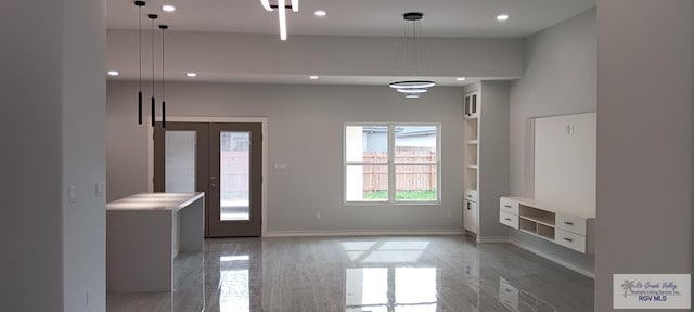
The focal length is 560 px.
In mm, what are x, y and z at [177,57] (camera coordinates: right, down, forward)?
(-2372, -1371, 7762)

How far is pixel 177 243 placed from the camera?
7.61 metres

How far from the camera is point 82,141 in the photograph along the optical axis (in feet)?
12.8

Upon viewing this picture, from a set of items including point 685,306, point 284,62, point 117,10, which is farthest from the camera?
point 284,62

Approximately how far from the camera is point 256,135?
925 centimetres

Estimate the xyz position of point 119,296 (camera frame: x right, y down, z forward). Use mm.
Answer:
(-2274, 1405, 5559)

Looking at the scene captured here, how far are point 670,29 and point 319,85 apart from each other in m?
7.14

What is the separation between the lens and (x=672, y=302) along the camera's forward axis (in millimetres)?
2486

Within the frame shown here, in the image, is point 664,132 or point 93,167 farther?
point 93,167

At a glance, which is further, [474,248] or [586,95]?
[474,248]

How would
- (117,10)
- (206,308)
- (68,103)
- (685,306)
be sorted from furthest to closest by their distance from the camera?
(117,10) > (206,308) > (68,103) > (685,306)

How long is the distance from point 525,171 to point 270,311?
4852 millimetres

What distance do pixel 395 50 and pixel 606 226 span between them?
576 centimetres

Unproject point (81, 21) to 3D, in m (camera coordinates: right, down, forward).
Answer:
(-1.85, -0.94, 3.88)

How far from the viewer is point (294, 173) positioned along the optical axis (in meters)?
9.34

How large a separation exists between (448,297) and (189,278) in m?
2.89

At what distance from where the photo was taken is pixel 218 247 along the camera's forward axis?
27.2 ft

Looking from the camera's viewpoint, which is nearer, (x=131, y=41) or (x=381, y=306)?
(x=381, y=306)

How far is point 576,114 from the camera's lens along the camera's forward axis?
271 inches

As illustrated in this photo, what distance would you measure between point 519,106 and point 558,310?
4.02 metres

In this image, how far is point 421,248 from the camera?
8.24 metres

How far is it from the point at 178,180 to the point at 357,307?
199 inches

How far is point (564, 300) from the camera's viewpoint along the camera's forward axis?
5.48m
